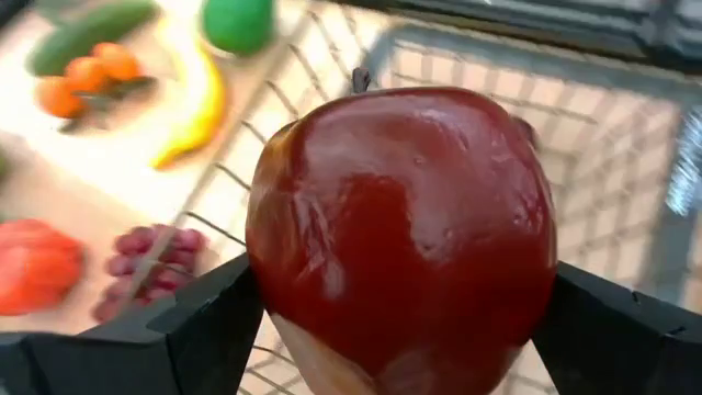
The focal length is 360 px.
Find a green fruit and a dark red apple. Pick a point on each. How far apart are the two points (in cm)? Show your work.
Green fruit: pixel (237, 20), depth ≈ 34.5 cm
Dark red apple: pixel (400, 229), depth ≈ 6.6 cm
Offset across the image ≈ 21.9 cm
Depth offset = 34.5 - 6.6 = 27.9 cm
Straight-line distance = sqrt(offset across the image^2 + depth offset^2) = sqrt(21.9^2 + 27.9^2) = 35.5 cm
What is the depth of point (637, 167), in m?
0.26
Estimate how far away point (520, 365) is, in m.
0.22
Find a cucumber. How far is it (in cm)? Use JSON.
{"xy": [105, 23], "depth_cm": 42.5}
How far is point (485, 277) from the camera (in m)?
0.07
